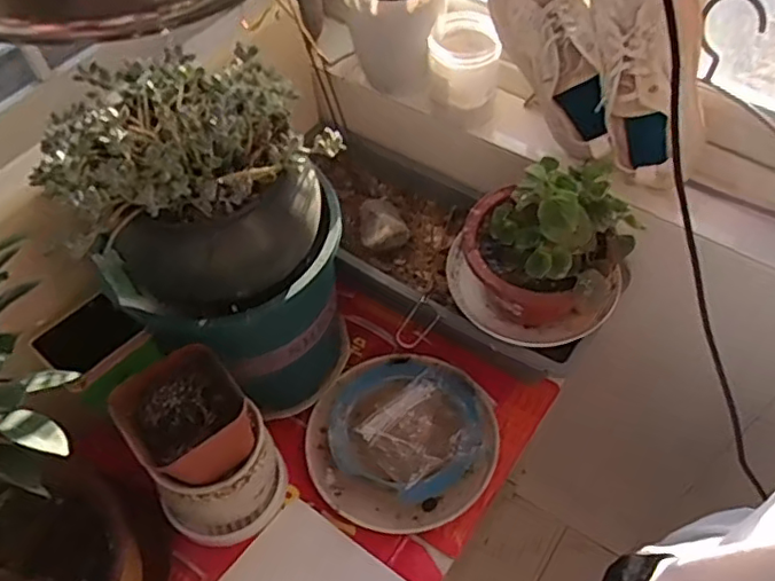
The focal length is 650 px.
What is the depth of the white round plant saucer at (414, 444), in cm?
76.2
